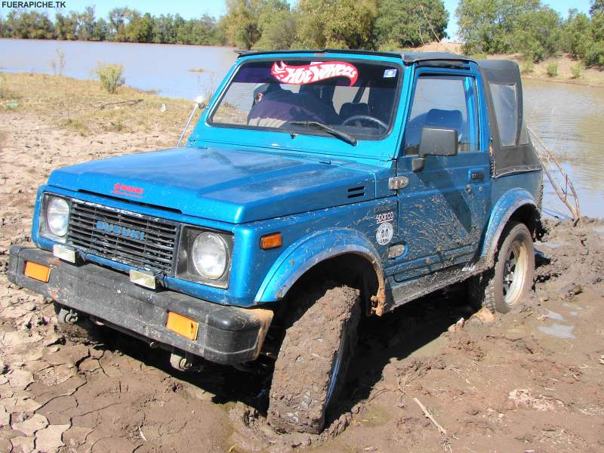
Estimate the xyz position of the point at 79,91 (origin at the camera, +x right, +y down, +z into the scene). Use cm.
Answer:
(-702, -426, 1922)

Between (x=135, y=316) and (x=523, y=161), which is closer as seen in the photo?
(x=135, y=316)

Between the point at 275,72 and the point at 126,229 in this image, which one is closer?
the point at 126,229

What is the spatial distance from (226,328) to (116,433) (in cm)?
98

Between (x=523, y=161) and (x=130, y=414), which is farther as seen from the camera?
(x=523, y=161)

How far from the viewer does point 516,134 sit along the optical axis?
5.02m

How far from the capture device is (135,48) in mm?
55594

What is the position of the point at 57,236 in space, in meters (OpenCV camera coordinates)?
(-1.39, 0.06, 3.47)

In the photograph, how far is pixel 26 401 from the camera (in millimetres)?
3354

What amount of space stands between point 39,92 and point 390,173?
1723 centimetres

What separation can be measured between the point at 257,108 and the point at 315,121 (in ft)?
1.83

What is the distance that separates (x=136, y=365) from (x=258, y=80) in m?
2.20

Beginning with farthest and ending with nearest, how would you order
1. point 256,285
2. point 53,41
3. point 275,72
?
1. point 53,41
2. point 275,72
3. point 256,285

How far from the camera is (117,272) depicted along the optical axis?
3199mm

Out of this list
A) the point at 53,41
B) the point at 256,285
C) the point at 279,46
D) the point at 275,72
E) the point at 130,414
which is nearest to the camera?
the point at 256,285

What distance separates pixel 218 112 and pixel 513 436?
2937 mm

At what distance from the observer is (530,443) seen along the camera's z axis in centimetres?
326

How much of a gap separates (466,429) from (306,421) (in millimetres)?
955

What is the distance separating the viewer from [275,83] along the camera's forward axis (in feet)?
14.3

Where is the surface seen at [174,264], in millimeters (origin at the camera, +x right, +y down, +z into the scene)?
(-613, 184, 2930)

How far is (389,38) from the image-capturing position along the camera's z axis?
993 cm

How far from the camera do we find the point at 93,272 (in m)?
3.19

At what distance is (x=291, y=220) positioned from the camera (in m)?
2.97
